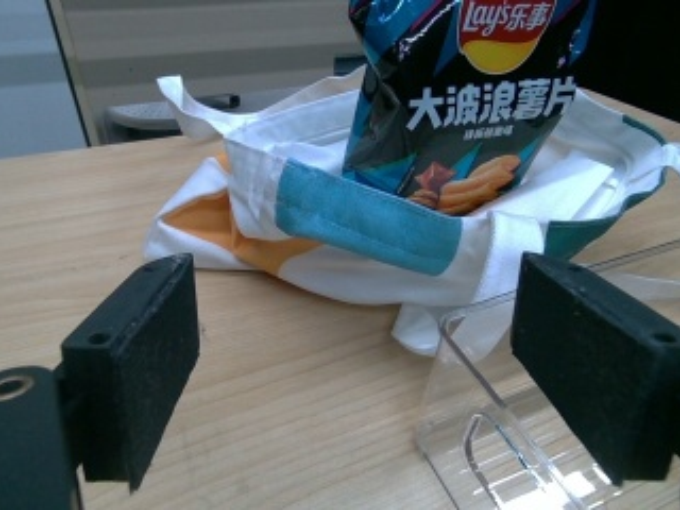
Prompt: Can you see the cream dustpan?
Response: no

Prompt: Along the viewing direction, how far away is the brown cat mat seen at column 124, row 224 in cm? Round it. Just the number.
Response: no brown cat mat in view

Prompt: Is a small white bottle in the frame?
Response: no

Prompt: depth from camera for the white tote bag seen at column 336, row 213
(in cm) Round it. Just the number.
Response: 23

